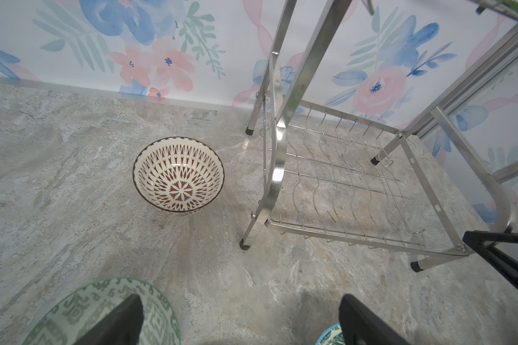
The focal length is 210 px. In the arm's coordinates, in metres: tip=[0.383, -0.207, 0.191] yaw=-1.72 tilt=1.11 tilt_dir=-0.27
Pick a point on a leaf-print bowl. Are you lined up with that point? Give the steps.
Leaf-print bowl: pixel (84, 307)
Spot straight below the gripper: (203, 332)
Gap right in the image ≈ -0.116 m
Gap up in the image ≈ 0.015 m
Image right, in the arm's axes = (cos(yaw), sin(yaw)) = (cos(-1.72), sin(-1.72)) = (-0.149, -0.989)
Image up, in the arm's axes = (-sin(yaw), cos(yaw)) = (0.989, -0.149)
Move = gap right × image right + gap up × image up = -0.116 × (-0.149, -0.989) + 0.015 × (0.989, -0.149) = (0.032, 0.112) m
Target = tip + move = (0.383, -0.207) + (0.032, 0.112) = (0.415, -0.095) m
Distance to move = √(0.032² + 0.112²) = 0.116 m
Lined up (within 0.02 m)? 0.116 ≥ 0.02, so no
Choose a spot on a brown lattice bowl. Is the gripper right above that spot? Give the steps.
Brown lattice bowl: pixel (178, 171)
Spot straight below the gripper: (203, 332)
Gap right in the image ≈ -0.061 m
Gap up in the image ≈ 0.190 m
Image right, in the arm's axes = (cos(yaw), sin(yaw)) = (cos(-1.72), sin(-1.72)) = (-0.149, -0.989)
Image up, in the arm's axes = (-sin(yaw), cos(yaw)) = (0.989, -0.149)
Move = gap right × image right + gap up × image up = -0.061 × (-0.149, -0.989) + 0.190 × (0.989, -0.149) = (0.197, 0.032) m
Target = tip + move = (0.383, -0.207) + (0.197, 0.032) = (0.580, -0.175) m
Distance to move = √(0.197² + 0.032²) = 0.200 m
Lined up (within 0.02 m)? 0.200 ≥ 0.02, so no
